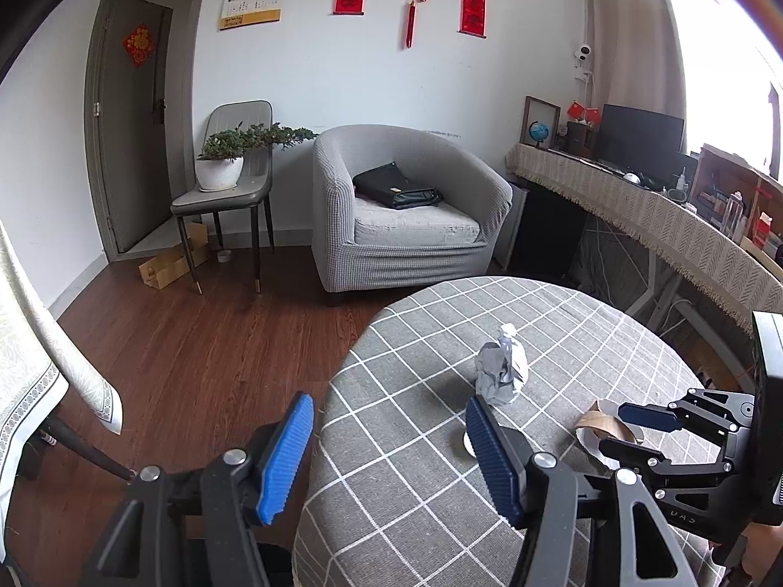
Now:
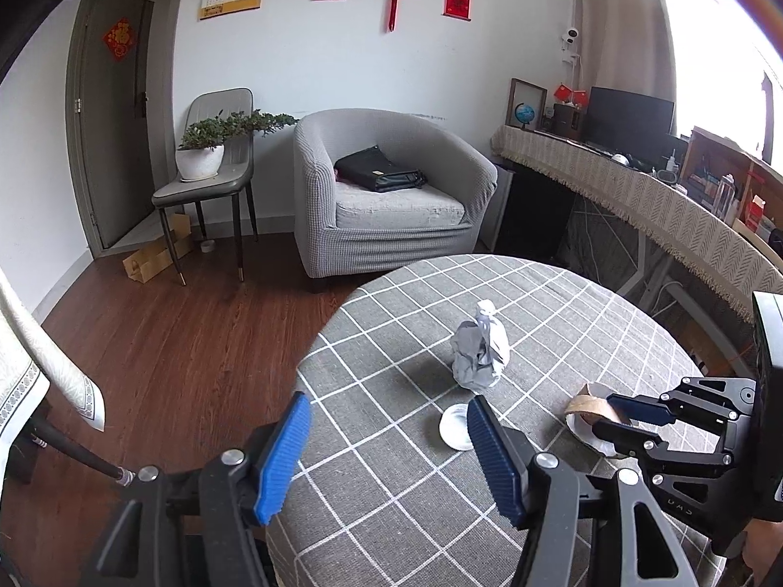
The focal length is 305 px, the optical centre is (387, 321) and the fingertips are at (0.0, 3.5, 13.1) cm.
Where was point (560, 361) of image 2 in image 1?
[573, 380]
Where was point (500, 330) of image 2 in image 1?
[520, 351]
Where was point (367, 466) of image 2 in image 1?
[399, 474]
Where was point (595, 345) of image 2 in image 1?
[605, 365]
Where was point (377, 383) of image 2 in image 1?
[406, 397]
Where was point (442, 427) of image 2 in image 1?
[466, 439]
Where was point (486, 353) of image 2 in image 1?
[508, 372]
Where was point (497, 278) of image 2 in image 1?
[514, 300]
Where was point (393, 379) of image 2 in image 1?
[421, 394]
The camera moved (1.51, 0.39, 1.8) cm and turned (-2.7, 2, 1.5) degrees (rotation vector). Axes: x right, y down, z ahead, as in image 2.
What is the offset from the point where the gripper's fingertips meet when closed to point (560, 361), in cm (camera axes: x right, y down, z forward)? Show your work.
In image 1: (573, 380)
Lens distortion: too large to triangulate
Depth by eye ≈ 24.3 cm
Right of the camera ≈ 15.8 cm
Down from the camera ≈ 3.7 cm
From the fingertips = (right, down, depth) − fingertips = (15.8, 3.7, 24.3) − (0.0, 3.5, 13.1) = (15.8, 0.2, 11.2) cm
If I closed now, would that point be between the fingertips? no
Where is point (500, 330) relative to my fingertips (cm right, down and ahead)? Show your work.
In image 1: (520, 351)
Lens distortion: small
With the camera's turn undone = (520, 351) rotated by (2.7, -2, -1.5) degrees = (508, 333)
Shift in x = 508 − 500 = 8 px, too small to triangulate
Depth by eye ≈ 18.8 cm
Right of the camera ≈ 7.4 cm
Down from the camera ≈ 0.6 cm
From the fingertips = (right, down, depth) − fingertips = (7.4, 0.6, 18.8) − (0.0, 3.5, 13.1) = (7.4, -2.9, 5.7) cm
If I closed now, would that point be between the fingertips? no
